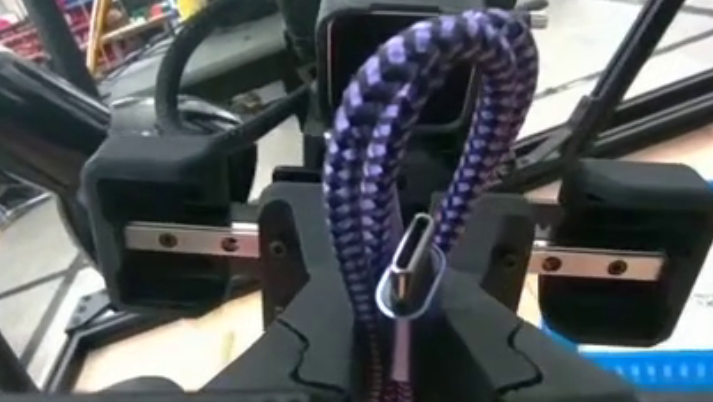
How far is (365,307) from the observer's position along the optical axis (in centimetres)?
7.9

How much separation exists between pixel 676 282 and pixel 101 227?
0.18m

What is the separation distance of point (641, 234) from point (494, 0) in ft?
0.27

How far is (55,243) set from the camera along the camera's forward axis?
3292mm

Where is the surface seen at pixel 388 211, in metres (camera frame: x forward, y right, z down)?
(0.074, 0.004, 0.001)

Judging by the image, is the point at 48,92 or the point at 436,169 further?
the point at 48,92

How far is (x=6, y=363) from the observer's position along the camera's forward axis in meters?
0.36

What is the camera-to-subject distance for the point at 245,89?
90.2cm

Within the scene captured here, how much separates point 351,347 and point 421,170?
4.80 inches

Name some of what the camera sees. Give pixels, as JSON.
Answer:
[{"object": "braided purple-and-black cable", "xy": [386, 126]}, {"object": "silver plug", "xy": [404, 261]}]

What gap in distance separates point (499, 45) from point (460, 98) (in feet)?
0.39

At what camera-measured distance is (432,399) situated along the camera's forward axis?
0.260 ft

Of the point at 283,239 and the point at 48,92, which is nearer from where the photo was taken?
the point at 283,239

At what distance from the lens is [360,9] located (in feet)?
0.51

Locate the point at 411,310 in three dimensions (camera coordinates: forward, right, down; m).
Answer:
(0.079, 0.007, 0.015)

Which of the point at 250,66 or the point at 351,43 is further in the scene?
the point at 250,66

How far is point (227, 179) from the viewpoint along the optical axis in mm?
181

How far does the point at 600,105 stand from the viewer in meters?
0.53
